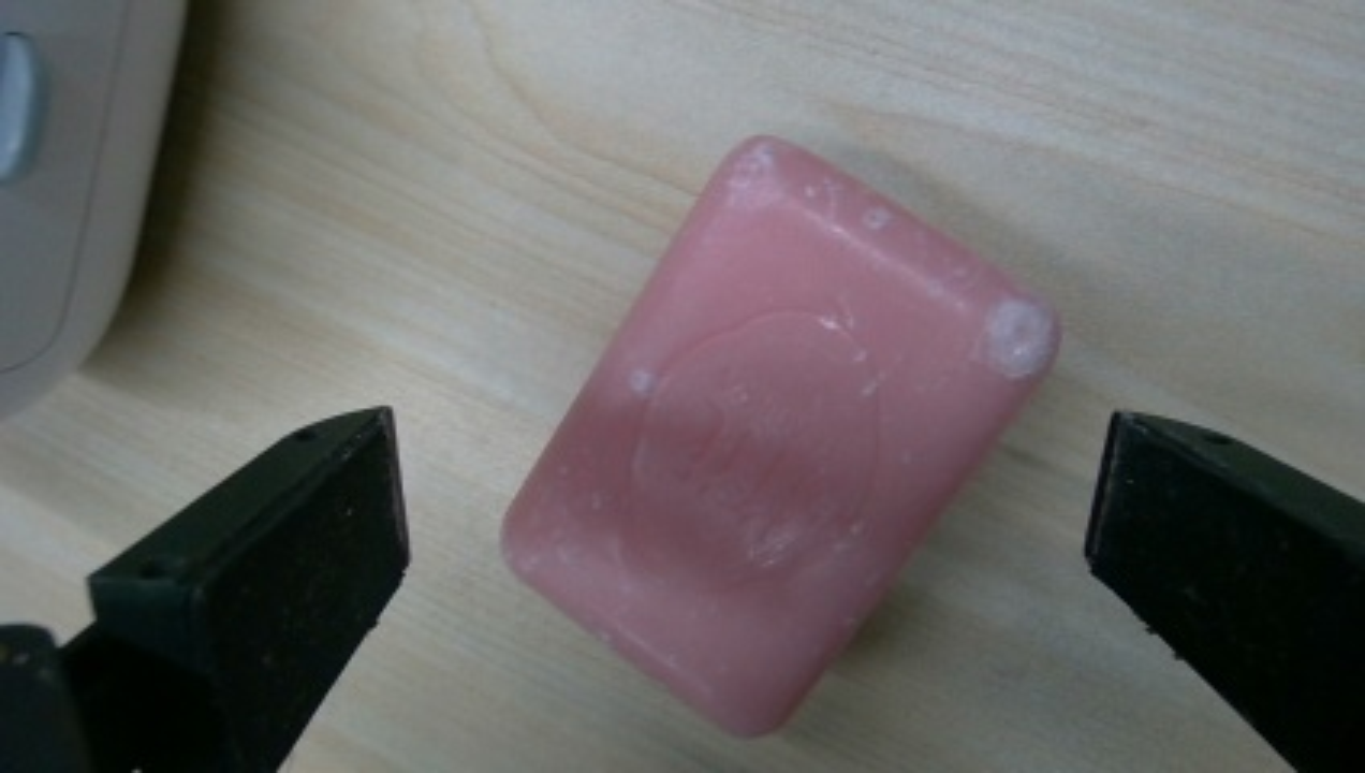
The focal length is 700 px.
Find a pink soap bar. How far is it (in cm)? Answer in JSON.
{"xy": [832, 352], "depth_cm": 9.1}
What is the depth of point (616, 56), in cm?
12.4
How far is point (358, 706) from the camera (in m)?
0.146
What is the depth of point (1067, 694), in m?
0.117
